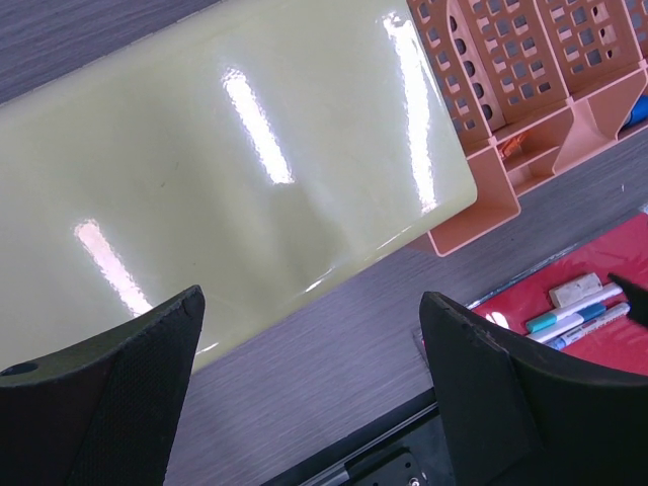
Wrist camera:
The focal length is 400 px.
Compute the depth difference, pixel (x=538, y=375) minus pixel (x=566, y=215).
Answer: -367 millimetres
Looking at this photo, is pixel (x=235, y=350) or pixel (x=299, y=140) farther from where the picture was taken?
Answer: pixel (x=235, y=350)
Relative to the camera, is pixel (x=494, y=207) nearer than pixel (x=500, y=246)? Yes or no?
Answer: yes
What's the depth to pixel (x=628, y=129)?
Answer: 420 millimetres
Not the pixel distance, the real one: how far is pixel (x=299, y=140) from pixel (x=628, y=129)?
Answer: 414 millimetres
